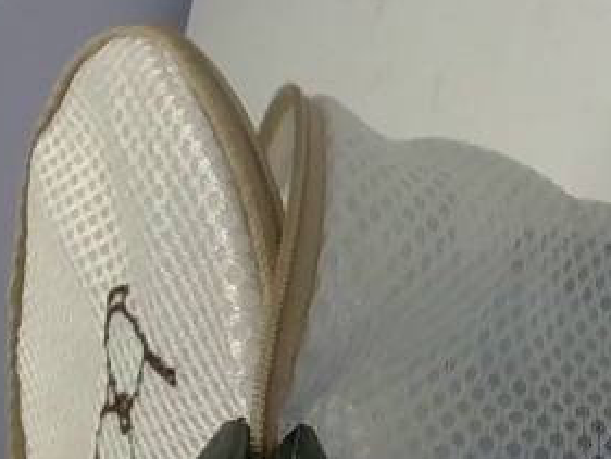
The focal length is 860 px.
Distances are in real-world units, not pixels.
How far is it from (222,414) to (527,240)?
0.07 m

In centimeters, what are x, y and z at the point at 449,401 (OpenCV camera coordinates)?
(2.4, 2.9, 14.0)

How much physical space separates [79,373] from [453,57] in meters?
0.28

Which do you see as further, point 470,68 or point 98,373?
point 470,68

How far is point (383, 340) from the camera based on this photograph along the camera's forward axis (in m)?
0.14

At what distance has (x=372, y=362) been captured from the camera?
13.8cm

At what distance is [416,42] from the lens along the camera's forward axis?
0.44 meters

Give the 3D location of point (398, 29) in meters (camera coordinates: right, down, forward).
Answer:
(0.048, -0.101, 0.454)

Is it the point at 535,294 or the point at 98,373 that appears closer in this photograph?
the point at 535,294

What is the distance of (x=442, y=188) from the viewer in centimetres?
15.9

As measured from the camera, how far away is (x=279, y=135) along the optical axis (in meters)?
0.16

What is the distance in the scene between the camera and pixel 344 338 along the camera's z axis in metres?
0.14

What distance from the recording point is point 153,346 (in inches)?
6.46

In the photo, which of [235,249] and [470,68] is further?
[470,68]

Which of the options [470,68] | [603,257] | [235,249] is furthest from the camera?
[470,68]

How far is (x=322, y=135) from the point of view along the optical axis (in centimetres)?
15.3

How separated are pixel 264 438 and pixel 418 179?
0.06 meters

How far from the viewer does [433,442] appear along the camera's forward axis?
13.7 centimetres

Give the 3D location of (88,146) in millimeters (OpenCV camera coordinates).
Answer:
(-46, -17, 183)

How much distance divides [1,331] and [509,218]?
2.116 ft

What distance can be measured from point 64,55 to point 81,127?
1.924 ft

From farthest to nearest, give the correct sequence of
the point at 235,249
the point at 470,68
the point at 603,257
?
the point at 470,68
the point at 603,257
the point at 235,249

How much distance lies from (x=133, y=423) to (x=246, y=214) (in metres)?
0.05
